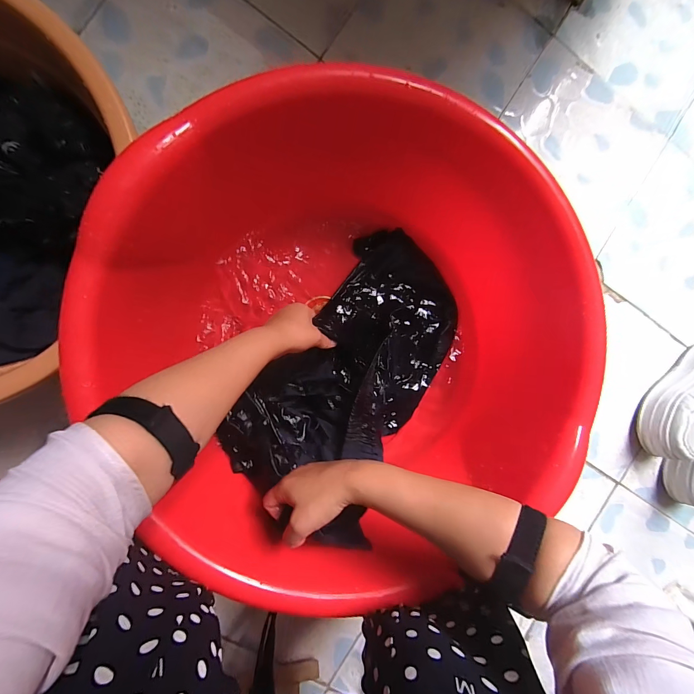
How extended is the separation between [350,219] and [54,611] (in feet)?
1.682

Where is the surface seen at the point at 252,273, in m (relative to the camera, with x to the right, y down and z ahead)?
(-0.144, -0.113, 0.488)

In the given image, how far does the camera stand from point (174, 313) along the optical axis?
42.8 cm

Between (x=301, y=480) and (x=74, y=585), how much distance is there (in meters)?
0.201

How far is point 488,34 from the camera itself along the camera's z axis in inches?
21.53

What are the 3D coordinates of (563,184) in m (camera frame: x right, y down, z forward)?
(0.403, -0.302, 0.591)

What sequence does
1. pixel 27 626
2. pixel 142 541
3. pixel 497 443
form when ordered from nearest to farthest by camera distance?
pixel 27 626 → pixel 142 541 → pixel 497 443

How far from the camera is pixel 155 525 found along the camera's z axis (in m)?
0.315

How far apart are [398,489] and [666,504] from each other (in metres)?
0.728

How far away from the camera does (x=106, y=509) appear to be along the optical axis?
19.3 centimetres

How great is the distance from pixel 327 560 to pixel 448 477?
0.675 feet

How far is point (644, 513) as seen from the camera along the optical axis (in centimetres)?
65.4

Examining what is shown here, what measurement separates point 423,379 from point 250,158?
39.2cm

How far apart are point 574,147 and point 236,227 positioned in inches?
24.60

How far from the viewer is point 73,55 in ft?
1.044

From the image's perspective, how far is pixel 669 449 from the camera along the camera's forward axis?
0.575 m

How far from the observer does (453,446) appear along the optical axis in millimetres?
499

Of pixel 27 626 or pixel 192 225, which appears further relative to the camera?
pixel 192 225

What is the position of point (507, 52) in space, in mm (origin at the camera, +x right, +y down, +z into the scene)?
(279, -513, 553)

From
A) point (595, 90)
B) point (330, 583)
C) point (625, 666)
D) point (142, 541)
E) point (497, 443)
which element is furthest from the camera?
point (595, 90)

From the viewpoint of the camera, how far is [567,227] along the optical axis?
348 mm

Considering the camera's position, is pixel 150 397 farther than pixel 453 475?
No

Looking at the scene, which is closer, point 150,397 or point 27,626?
point 27,626
